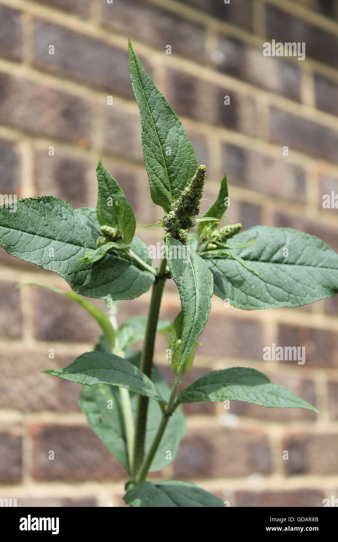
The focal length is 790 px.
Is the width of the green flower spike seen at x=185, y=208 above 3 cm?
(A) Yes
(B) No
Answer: (B)
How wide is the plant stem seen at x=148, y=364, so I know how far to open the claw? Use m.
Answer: 0.006 m
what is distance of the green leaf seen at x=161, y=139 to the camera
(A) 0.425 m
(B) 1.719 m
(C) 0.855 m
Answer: (A)
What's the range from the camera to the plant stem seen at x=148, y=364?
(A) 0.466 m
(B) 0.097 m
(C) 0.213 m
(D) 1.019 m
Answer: (A)
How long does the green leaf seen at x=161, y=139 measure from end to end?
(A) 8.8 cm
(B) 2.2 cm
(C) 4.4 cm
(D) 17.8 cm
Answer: (A)
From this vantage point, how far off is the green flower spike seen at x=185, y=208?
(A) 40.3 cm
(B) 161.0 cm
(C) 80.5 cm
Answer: (A)
